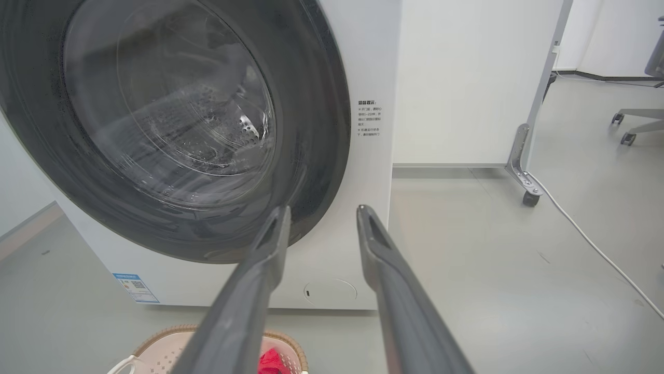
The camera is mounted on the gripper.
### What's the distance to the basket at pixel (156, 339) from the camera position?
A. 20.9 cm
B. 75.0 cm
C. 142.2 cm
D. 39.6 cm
D. 39.6 cm

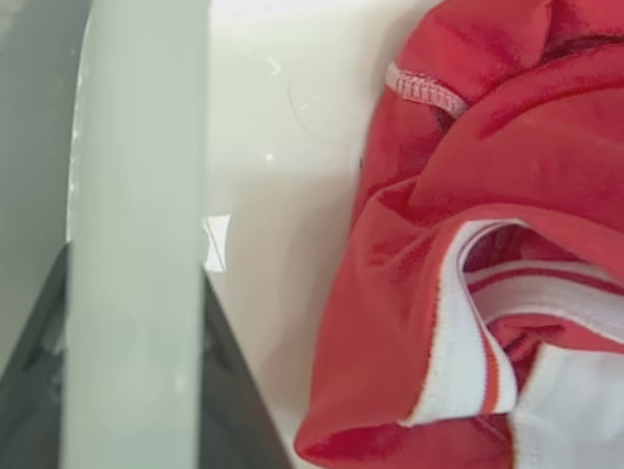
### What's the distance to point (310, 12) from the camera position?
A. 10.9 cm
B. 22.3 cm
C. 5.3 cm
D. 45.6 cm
B. 22.3 cm

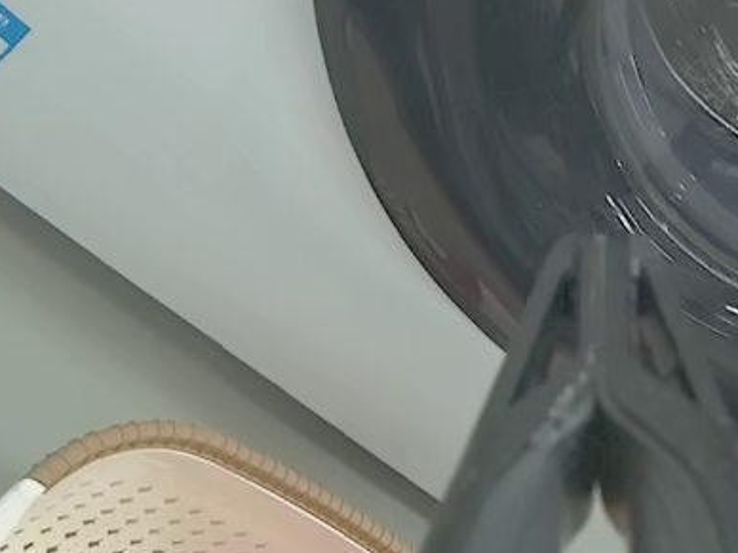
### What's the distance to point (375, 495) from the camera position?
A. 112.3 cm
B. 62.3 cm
B. 62.3 cm

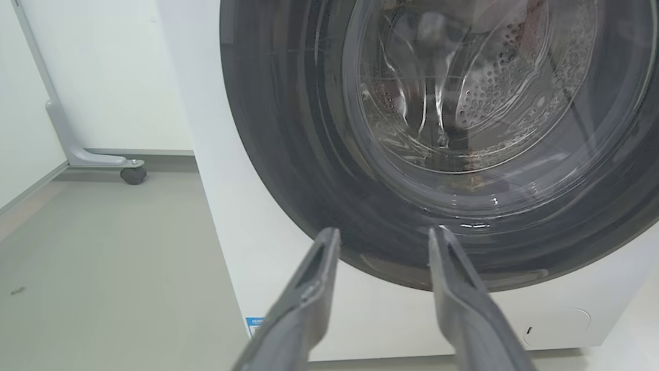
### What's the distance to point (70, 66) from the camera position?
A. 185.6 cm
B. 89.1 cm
B. 89.1 cm

